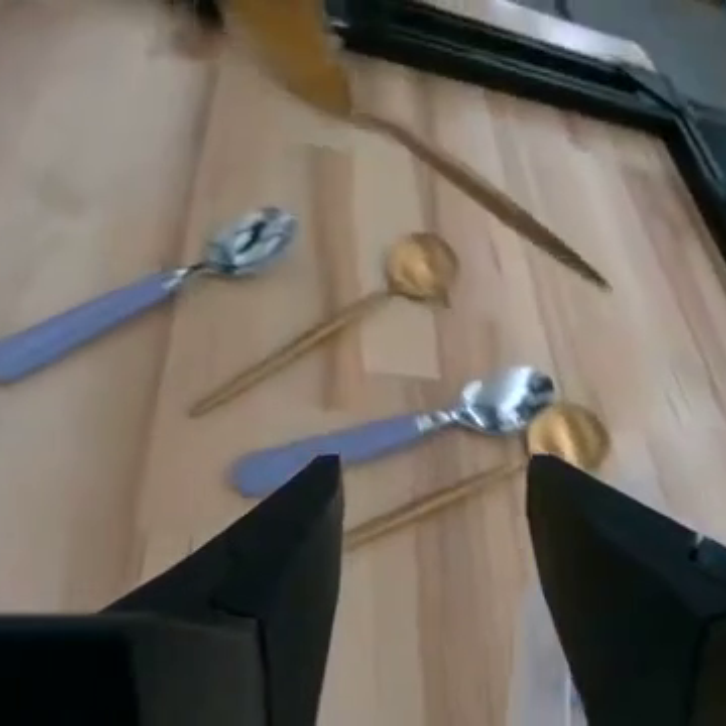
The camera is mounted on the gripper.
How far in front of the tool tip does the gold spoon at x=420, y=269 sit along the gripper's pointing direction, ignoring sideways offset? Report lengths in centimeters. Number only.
27.6
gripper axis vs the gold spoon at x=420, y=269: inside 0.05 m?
yes
